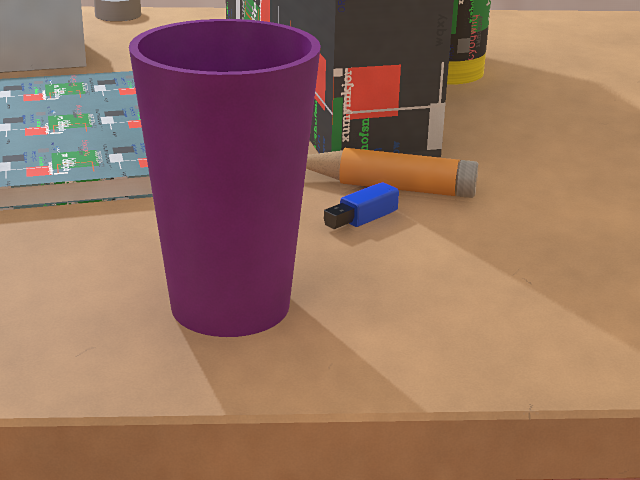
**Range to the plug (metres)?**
Estimated at 0.469 metres.

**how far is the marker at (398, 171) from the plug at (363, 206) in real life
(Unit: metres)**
Approximately 0.039 metres.

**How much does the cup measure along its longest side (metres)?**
I'd say 0.118 metres.

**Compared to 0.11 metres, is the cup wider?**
No

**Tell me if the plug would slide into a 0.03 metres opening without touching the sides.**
Yes

